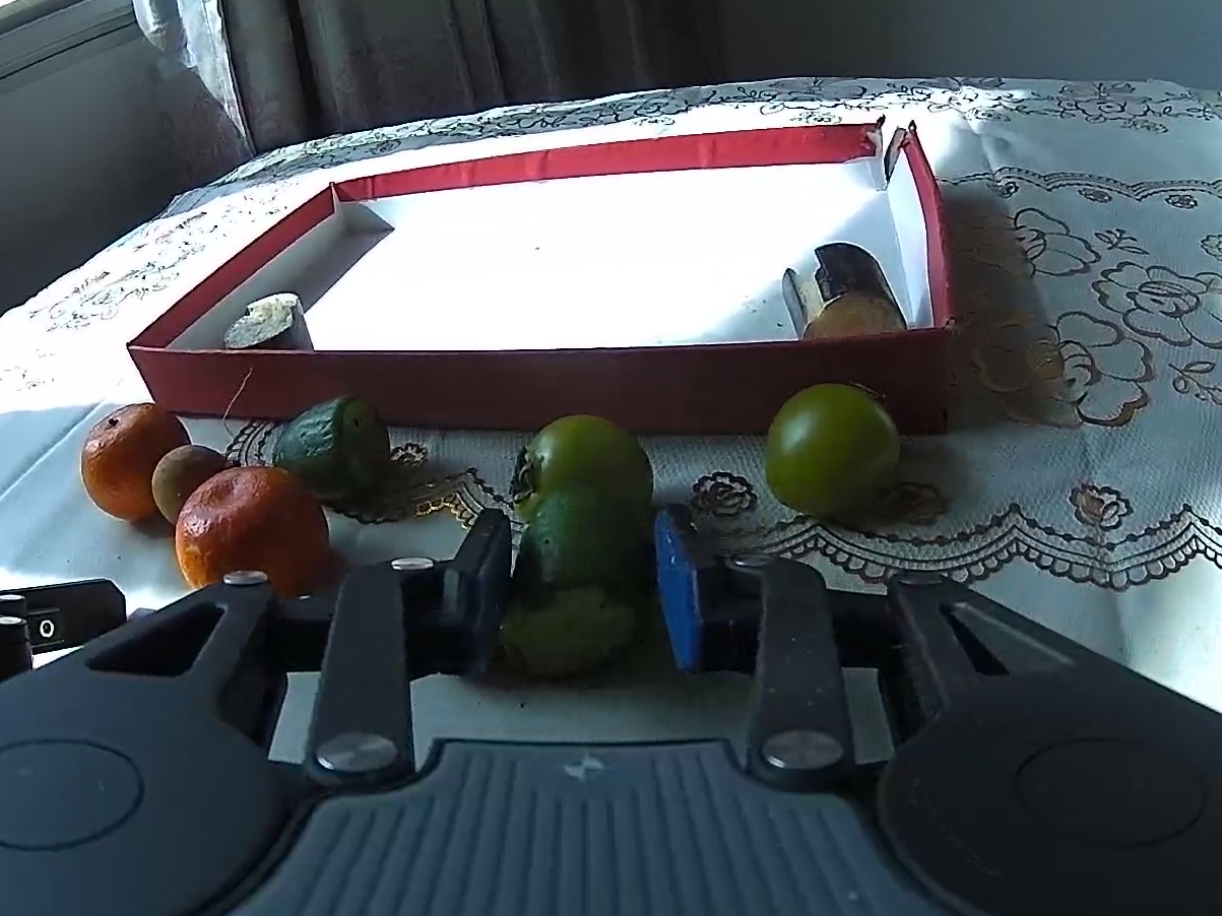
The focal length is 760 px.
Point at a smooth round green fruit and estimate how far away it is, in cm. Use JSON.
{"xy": [336, 448], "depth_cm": 21.7}
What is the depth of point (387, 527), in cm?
22.0
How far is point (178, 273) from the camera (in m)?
0.470
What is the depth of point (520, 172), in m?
0.404
